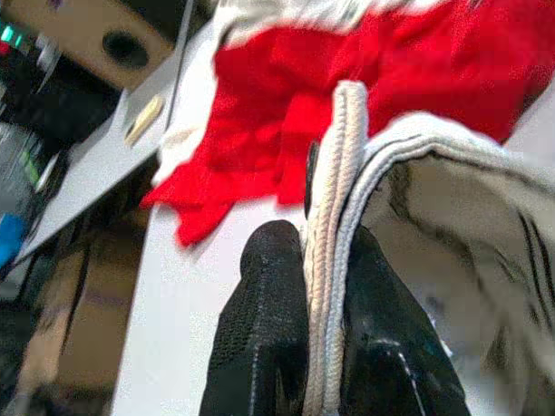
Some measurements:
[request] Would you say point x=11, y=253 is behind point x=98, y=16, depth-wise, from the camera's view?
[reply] yes
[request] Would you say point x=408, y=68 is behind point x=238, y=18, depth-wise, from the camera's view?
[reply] no
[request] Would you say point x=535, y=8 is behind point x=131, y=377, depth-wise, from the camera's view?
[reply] no
